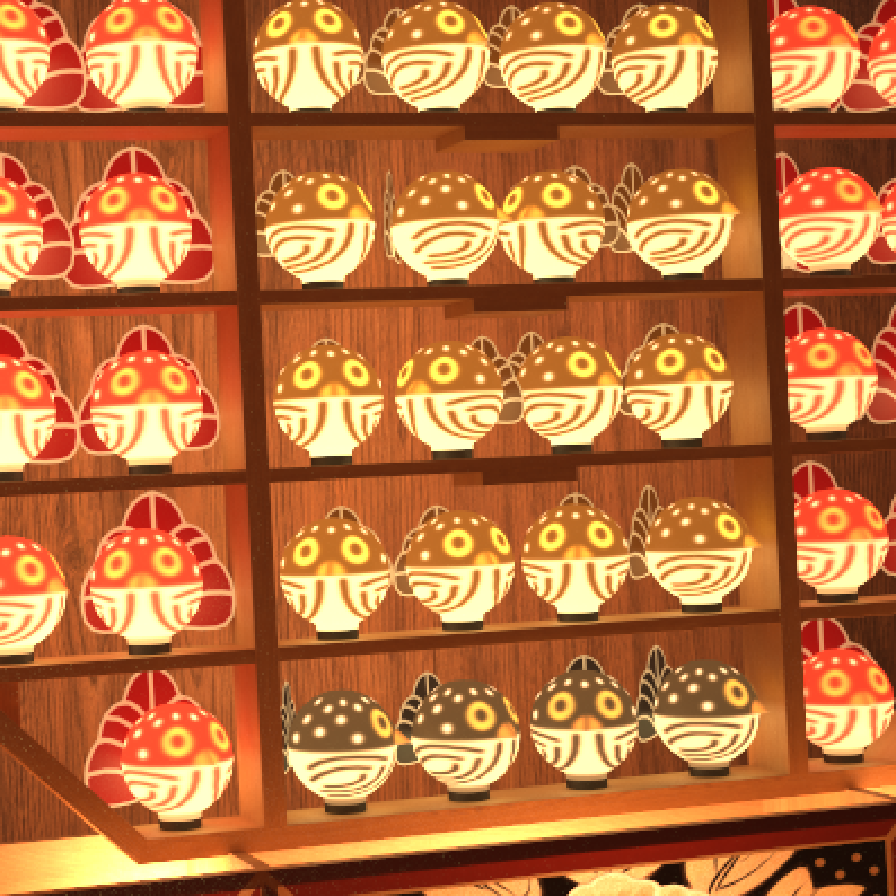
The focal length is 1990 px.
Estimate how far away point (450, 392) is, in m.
2.515
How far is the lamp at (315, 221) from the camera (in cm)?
253.1
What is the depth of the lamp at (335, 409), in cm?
253.1
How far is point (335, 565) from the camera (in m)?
2.462
